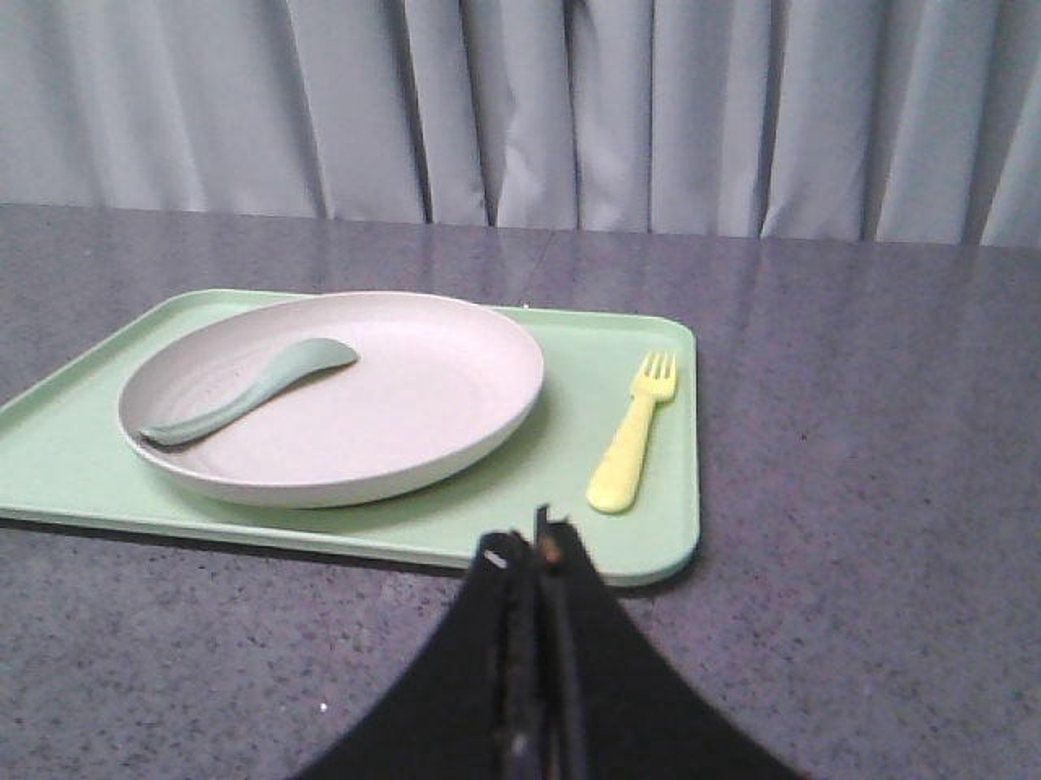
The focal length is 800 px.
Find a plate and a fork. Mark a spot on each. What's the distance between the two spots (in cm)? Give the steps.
Plate: pixel (443, 382), depth: about 48.8 cm
Fork: pixel (615, 478), depth: about 38.6 cm
Gap in the image plane: about 10.3 cm
Depth gap = 48.8 - 38.6 = 10.2 cm
Total distance = sqrt(gap in the image plane^2 + depth gap^2) = sqrt(10.3^2 + 10.2^2) = 14.5 cm
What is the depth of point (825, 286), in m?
0.633
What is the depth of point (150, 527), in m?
0.360
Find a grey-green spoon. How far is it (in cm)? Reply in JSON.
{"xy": [313, 356], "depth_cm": 48.9}
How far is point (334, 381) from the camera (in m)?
0.487
